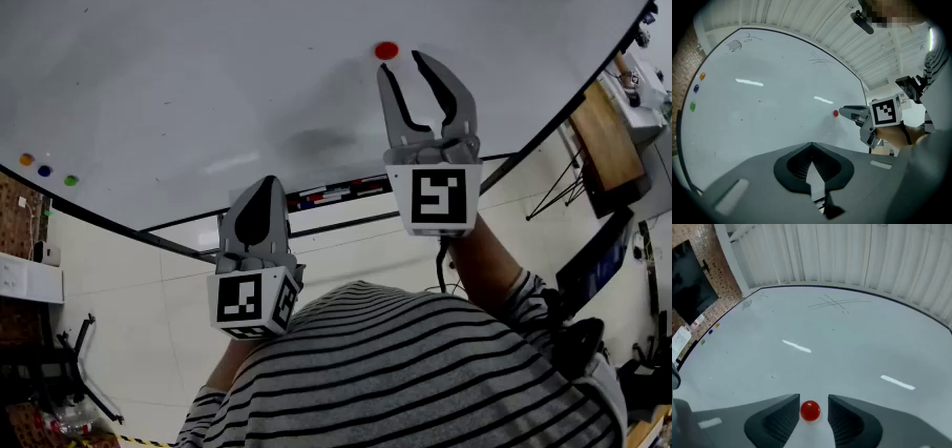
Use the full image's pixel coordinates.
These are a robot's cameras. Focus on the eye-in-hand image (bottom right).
Between the red magnet at (810, 411) and the whiteboard at (861, 345), the greater distance from the camera belongs to the whiteboard.
Of the point at (820, 365) and the point at (763, 358), the camera is closer to the point at (820, 365).
As for the point at (759, 303) and the point at (861, 285), the farther away is the point at (861, 285).
Relative to the point at (748, 398), the point at (789, 312) is further back by 0.18 meters.
As the crow flies, the whiteboard at (861, 345) to the red magnet at (810, 411) is 0.16 meters.
The point at (884, 390) sits 0.11 meters from the camera.
